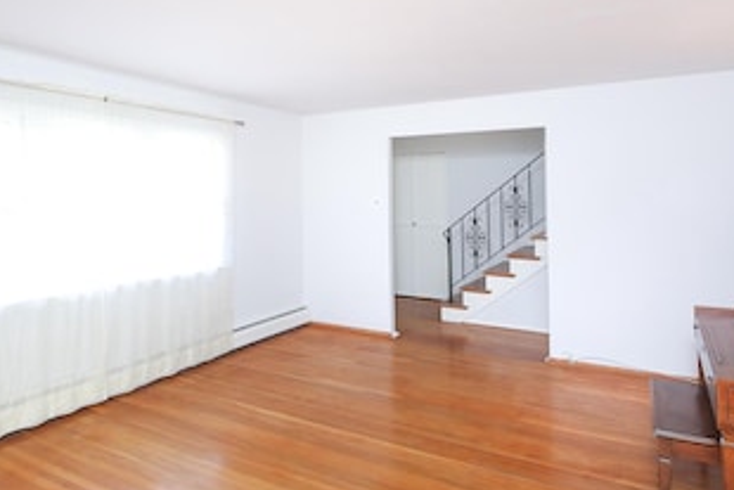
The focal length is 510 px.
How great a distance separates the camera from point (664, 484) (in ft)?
8.16

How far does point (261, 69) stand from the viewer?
3.56 meters

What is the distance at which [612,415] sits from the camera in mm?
3904

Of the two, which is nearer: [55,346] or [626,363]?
[55,346]

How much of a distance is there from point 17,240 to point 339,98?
3.07 metres

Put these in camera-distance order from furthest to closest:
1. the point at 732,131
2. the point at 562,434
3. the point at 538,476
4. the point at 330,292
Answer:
the point at 330,292
the point at 732,131
the point at 562,434
the point at 538,476

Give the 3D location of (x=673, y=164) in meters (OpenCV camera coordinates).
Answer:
(2.33, -0.69, 4.54)

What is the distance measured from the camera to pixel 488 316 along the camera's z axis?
6.28m

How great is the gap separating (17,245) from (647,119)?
4.83 m

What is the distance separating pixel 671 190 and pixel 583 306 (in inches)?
45.7

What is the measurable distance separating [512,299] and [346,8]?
174 inches

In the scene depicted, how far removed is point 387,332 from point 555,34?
3.50 meters

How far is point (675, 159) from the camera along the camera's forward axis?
4.53 metres

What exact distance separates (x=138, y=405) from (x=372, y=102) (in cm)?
351

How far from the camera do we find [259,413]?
3.58 m

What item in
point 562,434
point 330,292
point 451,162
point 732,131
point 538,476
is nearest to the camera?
point 538,476

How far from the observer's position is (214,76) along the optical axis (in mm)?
3705

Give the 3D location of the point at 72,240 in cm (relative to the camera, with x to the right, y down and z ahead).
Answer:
(-204, -4, 320)

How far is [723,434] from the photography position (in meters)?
2.18

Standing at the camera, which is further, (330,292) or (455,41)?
(330,292)

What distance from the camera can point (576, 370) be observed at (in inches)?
191

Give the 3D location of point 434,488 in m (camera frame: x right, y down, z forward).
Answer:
(0.28, 1.19, 2.82)

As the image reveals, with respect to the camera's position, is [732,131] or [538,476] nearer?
[538,476]
